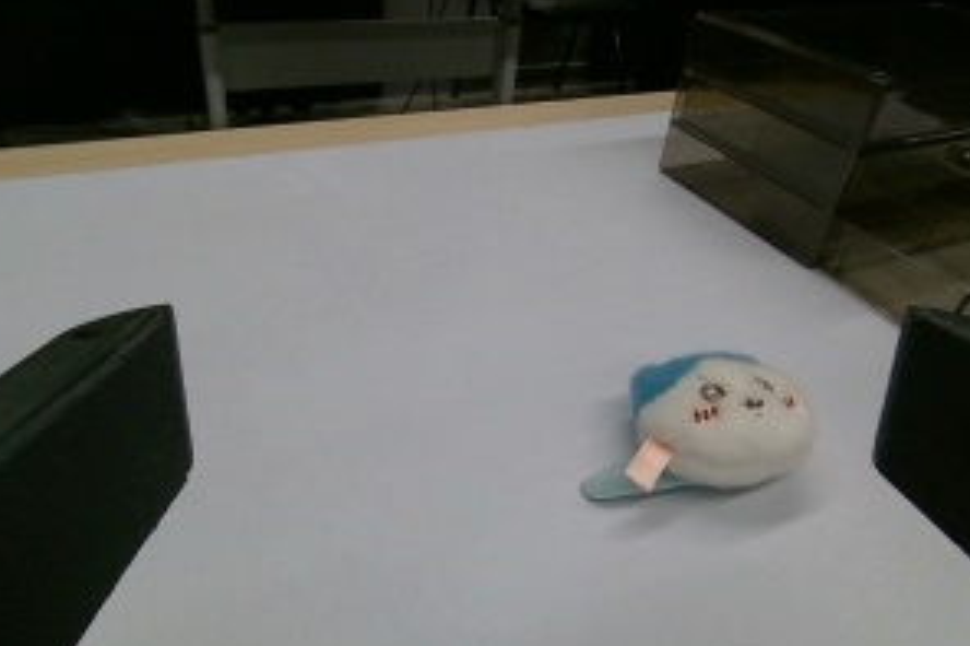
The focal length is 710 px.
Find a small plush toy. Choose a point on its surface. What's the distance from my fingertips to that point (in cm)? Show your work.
Where the fingertips would meet: pixel (545, 372), depth ≈ 11.4 cm
Small plush toy: pixel (722, 414), depth ≈ 24.1 cm
Forward = object depth - fingertip depth = 24.1 - 11.4 = 12.7 cm
Right of the fingertips ≈ 7.1 cm
Down from the fingertips ≈ 2.3 cm
Straight-line distance = √(forward² + right² + down²) = √(12.7² + 7.1² + 2.3²) = 14.7 cm
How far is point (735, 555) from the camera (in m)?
0.23
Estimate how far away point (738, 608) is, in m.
0.22
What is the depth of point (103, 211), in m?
0.38
